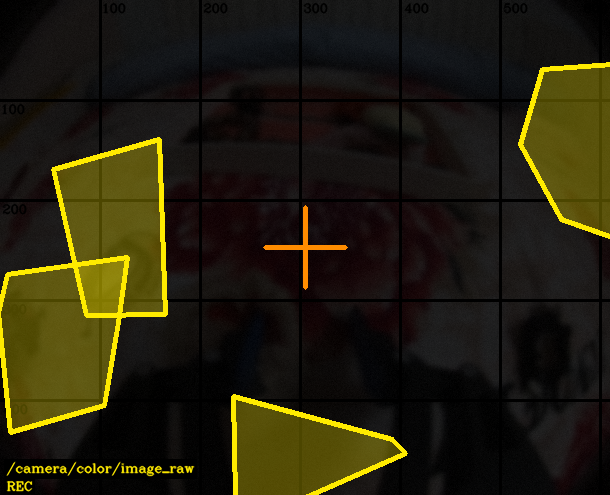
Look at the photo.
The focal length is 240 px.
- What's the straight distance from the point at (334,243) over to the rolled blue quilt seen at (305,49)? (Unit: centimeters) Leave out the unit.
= 66.3
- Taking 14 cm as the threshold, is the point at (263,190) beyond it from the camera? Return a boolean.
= true
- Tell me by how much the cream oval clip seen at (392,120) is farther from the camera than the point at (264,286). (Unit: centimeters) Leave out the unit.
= 5.1
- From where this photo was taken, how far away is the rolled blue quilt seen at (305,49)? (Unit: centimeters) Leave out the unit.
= 49.5
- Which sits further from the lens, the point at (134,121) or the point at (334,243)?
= point at (134,121)
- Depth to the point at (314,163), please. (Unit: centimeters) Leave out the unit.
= 18.3
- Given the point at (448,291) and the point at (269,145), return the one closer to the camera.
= point at (448,291)
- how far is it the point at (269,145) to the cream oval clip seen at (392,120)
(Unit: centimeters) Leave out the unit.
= 11.1
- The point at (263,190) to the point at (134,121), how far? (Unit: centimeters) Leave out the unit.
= 43.4
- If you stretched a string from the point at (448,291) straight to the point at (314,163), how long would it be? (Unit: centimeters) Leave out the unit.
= 14.1
